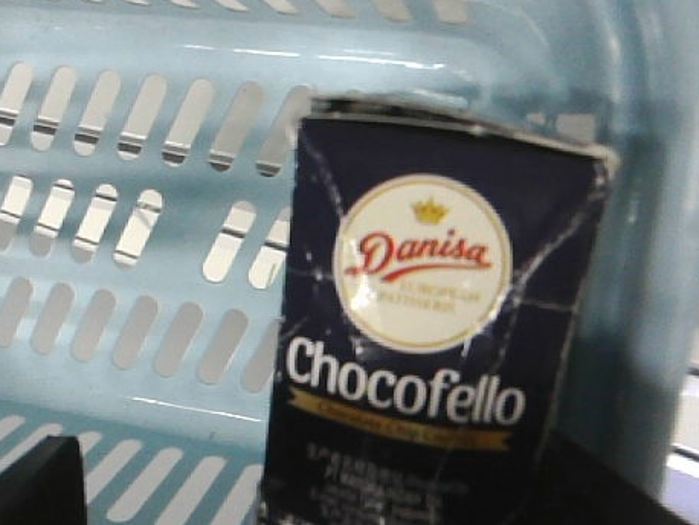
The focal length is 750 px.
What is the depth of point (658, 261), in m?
0.098
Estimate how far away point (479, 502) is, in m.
0.101
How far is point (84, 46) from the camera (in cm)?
28.0
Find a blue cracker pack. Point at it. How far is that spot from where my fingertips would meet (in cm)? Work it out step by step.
Where the fingertips would meet: at (294, 486), depth ≈ 12.0 cm
Blue cracker pack: at (444, 228), depth ≈ 9.4 cm
Ahead = object depth - fingertip depth = 9.4 - 12.0 = -2.6 cm
Right of the fingertips ≈ 1.9 cm
Down from the fingertips ≈ -3.9 cm
Straight-line distance = √(ahead² + right² + down²) = √((-2.6)² + 1.9² + (-3.9)²) = 5.1 cm
